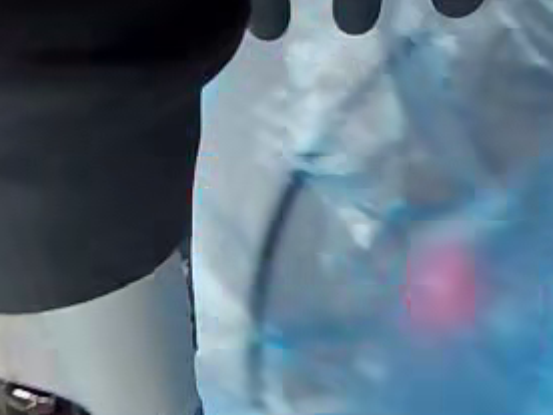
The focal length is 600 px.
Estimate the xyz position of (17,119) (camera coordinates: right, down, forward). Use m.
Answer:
(-0.021, -0.007, 0.048)

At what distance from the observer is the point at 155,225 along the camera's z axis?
6.3 cm

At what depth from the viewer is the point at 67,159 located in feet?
0.170

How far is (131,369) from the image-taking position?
0.233ft

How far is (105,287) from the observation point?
0.210ft

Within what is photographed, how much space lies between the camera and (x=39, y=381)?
2.75 inches

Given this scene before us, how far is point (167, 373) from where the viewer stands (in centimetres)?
7.4

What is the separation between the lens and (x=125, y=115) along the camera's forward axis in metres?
0.051

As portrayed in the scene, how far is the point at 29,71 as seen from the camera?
4.6 centimetres

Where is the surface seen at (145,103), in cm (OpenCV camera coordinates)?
(-1.1, -0.9, 5.1)

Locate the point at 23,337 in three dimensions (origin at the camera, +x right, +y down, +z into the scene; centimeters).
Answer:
(-2.7, 1.4, 6.6)

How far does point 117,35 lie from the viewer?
0.048 meters
